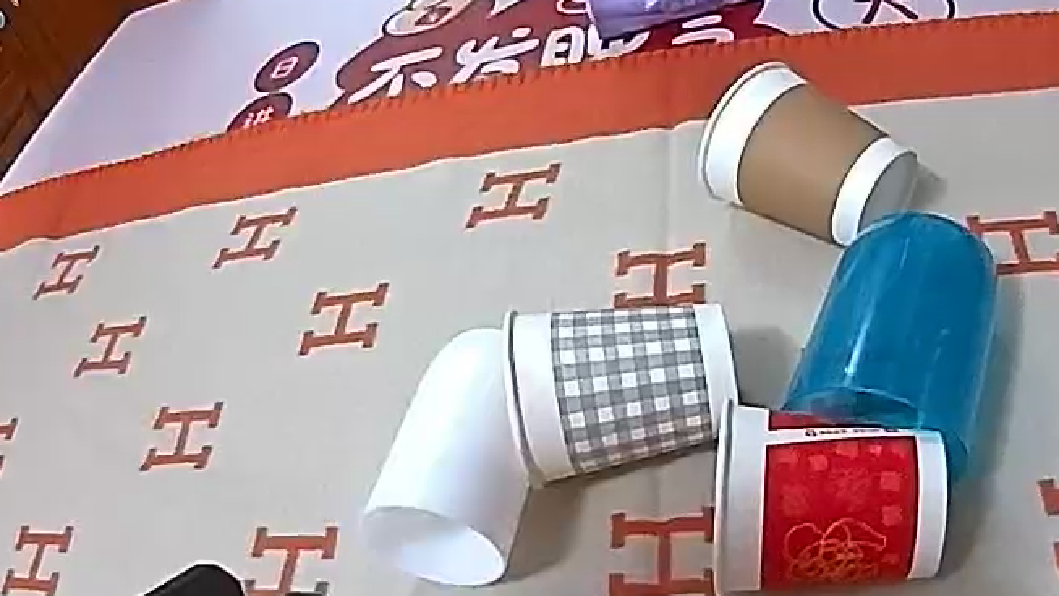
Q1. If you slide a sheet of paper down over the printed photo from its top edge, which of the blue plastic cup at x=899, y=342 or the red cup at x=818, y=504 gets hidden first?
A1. the blue plastic cup

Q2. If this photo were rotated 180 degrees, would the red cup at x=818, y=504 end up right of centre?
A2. no

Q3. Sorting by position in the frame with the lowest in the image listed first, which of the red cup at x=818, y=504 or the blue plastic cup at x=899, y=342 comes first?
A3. the red cup

